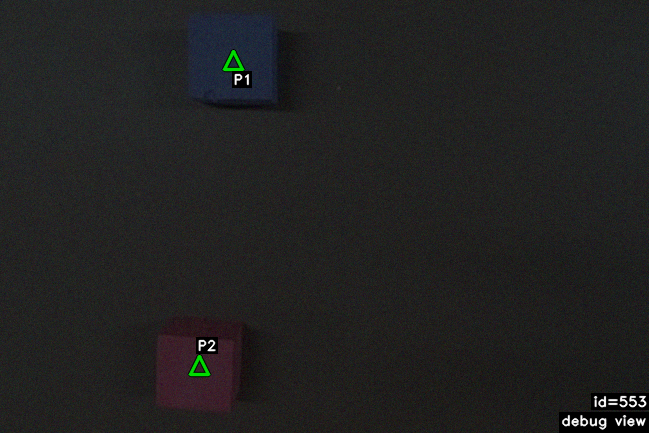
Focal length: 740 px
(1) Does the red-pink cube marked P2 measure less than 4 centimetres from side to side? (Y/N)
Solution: N
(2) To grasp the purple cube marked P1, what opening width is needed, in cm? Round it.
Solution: ~7 centimetres
